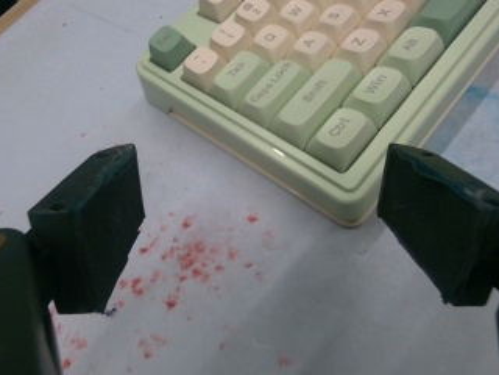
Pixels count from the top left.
How far from the camera would you say the green key at (170, 47) is? Measure in millimetres. Answer in a sentence.
=> I'd estimate 167 millimetres.
In the real world, how wide is the Ctrl key at (345, 135)? Measure in millimetres. Tell me briefly.
=> About 23 millimetres, judging by the image.
Which sits in front relative to the camera, the keyboard or the Ctrl key at (345, 135)? Tell me briefly.
=> Looks like the Ctrl key.
